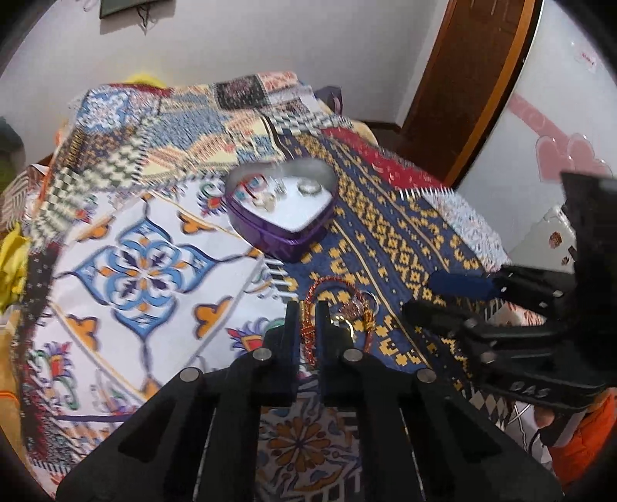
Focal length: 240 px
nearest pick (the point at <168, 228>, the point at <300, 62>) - the point at <168, 228>
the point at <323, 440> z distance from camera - 10.0 cm
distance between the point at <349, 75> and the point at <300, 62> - 41.7 cm
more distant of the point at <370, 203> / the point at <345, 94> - the point at <345, 94>
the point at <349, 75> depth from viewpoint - 136.5 cm
